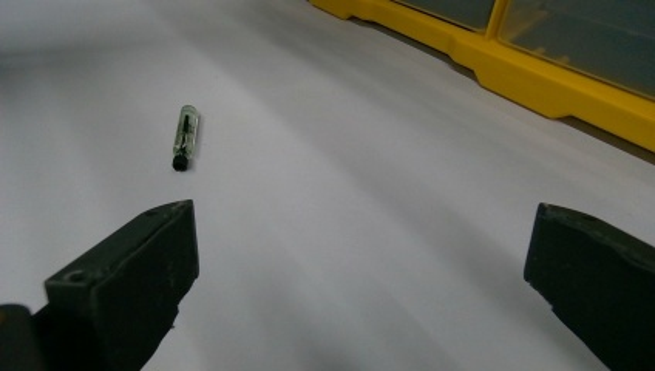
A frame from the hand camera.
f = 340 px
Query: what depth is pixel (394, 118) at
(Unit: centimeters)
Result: 21.1 cm.
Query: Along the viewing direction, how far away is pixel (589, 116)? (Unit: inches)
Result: 7.2 in.
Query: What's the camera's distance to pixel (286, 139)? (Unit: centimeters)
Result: 20.5 cm.
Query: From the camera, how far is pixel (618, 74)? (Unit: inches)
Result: 6.9 in.
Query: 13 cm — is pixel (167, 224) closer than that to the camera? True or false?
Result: True.
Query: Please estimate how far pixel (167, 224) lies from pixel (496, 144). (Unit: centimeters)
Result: 17.8 cm.
